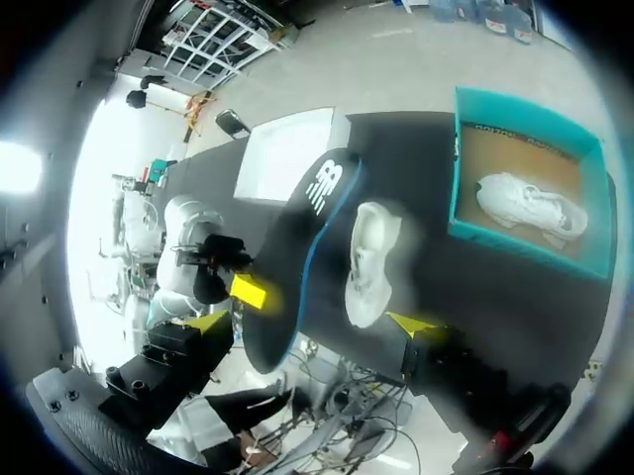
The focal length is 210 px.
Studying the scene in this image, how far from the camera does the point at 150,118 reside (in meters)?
2.830

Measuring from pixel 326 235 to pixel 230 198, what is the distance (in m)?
0.572

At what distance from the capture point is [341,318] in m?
0.539

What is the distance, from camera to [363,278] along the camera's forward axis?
41.5 centimetres

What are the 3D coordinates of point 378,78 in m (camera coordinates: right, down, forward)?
(0.592, -1.391, 1.332)

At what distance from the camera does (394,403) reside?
2.740ft

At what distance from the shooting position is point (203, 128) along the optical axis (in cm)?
351.8

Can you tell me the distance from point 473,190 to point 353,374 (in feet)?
4.197

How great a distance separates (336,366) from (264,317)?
1290 millimetres

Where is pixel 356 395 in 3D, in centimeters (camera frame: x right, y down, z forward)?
(29.2, 98.8, 103.7)

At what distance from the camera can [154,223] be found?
124.11 inches

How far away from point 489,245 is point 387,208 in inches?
10.57

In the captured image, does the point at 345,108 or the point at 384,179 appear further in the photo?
the point at 345,108

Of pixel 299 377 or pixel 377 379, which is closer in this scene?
pixel 377 379

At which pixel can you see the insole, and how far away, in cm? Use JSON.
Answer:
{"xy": [297, 247], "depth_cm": 18.8}

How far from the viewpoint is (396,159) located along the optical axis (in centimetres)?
47.7

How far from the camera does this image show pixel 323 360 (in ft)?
4.175

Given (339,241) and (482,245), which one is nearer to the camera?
(482,245)
